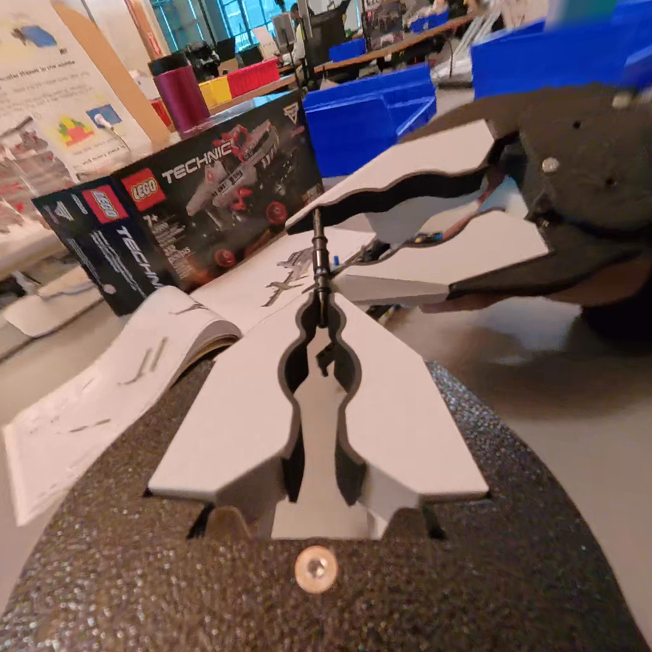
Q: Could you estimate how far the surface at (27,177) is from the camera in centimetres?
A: 36.1
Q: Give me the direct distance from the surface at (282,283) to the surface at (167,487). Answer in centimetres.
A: 30.7
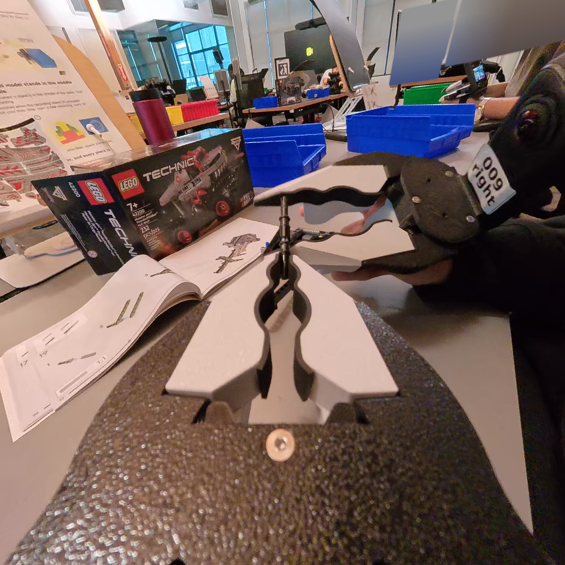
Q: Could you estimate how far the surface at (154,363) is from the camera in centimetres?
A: 7.1
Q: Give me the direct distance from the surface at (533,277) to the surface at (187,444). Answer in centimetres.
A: 29.0
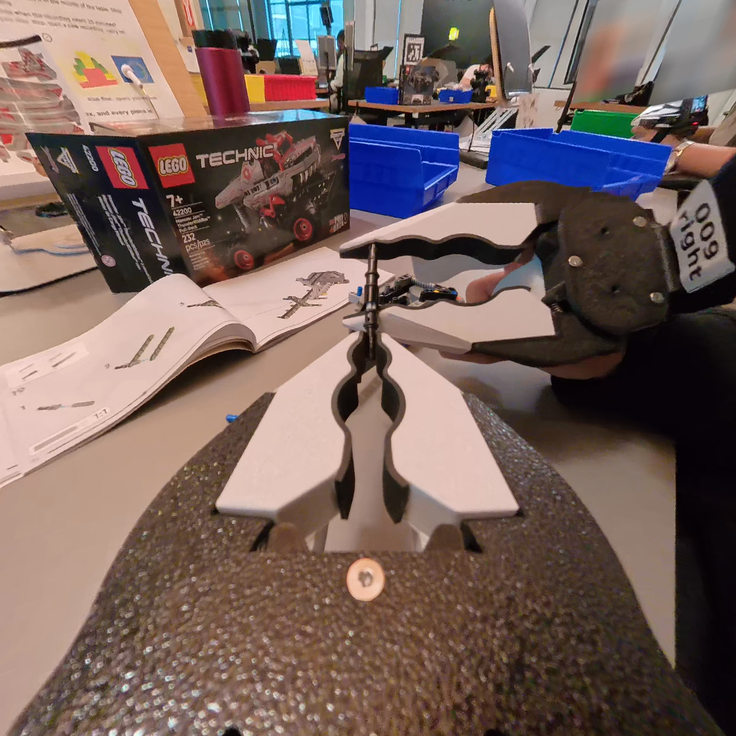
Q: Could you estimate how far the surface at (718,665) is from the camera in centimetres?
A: 13.2
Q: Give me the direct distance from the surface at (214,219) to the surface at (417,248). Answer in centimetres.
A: 25.9
